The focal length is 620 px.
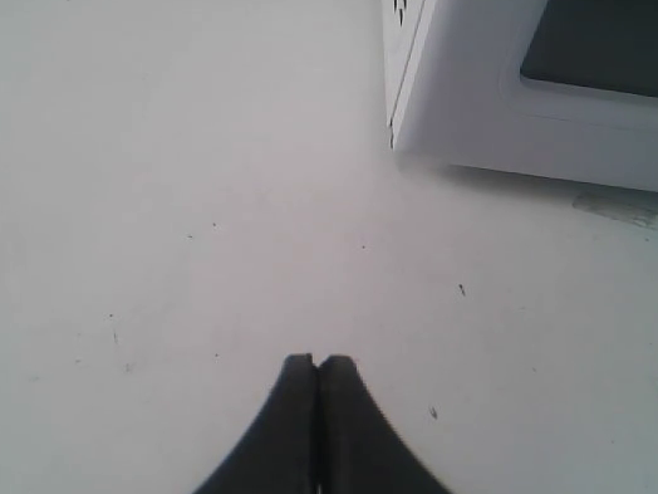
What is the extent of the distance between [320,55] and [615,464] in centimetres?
34.1

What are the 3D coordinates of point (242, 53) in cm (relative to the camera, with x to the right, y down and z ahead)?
(-6.4, -14.4, 45.6)

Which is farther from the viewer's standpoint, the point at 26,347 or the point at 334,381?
the point at 26,347

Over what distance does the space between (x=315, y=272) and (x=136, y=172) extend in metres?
0.12

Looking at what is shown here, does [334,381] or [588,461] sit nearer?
[334,381]

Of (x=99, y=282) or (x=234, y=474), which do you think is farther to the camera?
(x=99, y=282)

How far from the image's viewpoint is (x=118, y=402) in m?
0.24

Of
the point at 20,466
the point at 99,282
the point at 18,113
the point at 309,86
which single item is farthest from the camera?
the point at 309,86

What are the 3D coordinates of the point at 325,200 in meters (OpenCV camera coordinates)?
(-0.002, -0.026, 0.349)

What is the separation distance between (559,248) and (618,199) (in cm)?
7.6

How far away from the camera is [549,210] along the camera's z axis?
1.228 ft

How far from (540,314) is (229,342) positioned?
154mm

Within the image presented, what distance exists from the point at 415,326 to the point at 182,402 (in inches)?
4.42

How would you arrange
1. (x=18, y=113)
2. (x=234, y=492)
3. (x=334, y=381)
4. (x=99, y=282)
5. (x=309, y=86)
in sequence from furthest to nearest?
(x=309, y=86) → (x=18, y=113) → (x=99, y=282) → (x=334, y=381) → (x=234, y=492)

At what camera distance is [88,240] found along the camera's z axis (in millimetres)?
296

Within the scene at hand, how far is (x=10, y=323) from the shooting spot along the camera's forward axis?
10.08 inches

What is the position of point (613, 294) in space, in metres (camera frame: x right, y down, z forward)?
(0.148, 0.025, 0.330)

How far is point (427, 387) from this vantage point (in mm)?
269

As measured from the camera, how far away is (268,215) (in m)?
0.33

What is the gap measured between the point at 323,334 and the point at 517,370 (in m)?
0.09

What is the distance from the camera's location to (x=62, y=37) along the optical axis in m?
0.43

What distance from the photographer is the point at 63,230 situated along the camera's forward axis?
0.978 ft

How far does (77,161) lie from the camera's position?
0.34 metres
